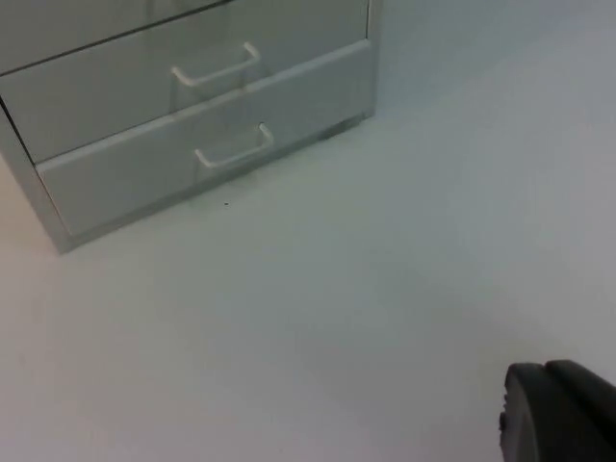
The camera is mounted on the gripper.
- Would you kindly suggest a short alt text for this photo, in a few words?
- Grey drawers above a plain pale surface
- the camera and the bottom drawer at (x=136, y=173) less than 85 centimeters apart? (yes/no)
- yes
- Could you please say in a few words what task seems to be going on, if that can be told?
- Unclear; possibly approaching a drawer
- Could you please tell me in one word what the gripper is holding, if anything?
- Nothing
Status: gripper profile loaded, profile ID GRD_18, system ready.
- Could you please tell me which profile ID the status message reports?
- The reported profile ID is GRD_18.
